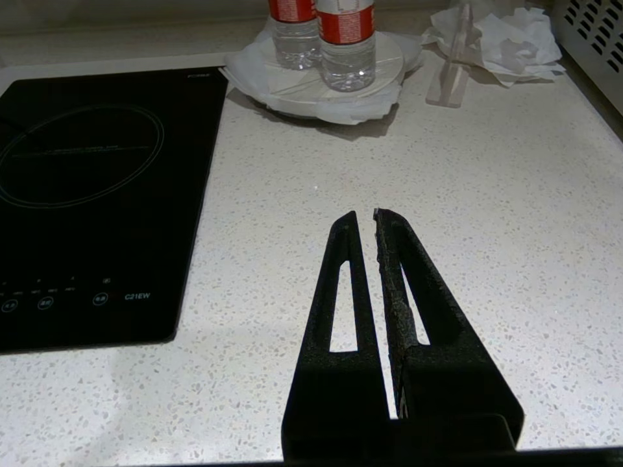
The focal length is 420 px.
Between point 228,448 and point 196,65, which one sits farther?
point 196,65

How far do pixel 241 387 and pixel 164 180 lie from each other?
0.249 metres

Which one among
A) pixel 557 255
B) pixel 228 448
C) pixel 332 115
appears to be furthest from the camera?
pixel 332 115

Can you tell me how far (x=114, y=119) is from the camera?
0.541 m

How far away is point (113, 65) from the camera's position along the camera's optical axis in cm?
63.3

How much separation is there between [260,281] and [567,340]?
25.2 cm

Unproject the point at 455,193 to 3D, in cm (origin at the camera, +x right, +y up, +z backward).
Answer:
(14.6, 4.0, -41.4)

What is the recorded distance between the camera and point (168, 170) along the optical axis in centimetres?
46.8

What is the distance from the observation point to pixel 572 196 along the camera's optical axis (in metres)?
0.399

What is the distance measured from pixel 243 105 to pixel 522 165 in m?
0.347

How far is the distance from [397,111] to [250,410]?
0.382 m

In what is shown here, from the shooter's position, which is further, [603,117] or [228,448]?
[603,117]

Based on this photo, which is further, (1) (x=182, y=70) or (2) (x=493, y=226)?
(1) (x=182, y=70)

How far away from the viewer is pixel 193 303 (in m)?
0.358

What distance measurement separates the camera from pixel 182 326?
344mm

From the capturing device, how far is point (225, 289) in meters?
0.364

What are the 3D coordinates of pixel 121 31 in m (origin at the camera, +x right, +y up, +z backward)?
(-0.281, 0.300, -0.636)

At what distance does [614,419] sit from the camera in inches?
10.51

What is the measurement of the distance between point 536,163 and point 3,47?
2.498 ft

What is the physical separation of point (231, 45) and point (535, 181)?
1.542 feet

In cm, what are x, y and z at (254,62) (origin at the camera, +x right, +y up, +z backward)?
(-7.3, 21.7, -53.6)

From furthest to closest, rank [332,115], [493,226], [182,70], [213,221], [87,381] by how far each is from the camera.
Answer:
[182,70]
[332,115]
[213,221]
[493,226]
[87,381]

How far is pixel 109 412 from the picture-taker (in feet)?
1.002
